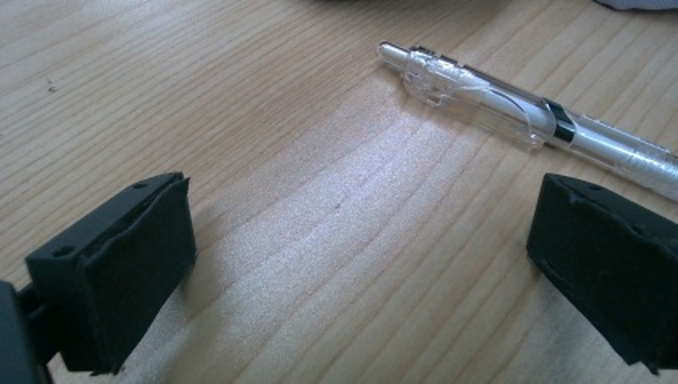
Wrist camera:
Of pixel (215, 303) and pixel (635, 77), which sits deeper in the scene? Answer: Pixel (635, 77)
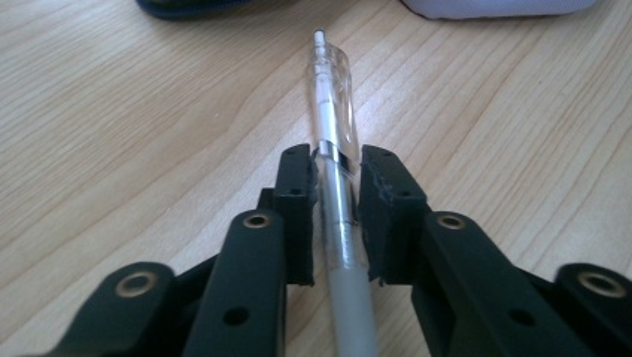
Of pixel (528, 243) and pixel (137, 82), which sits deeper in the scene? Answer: Pixel (137, 82)
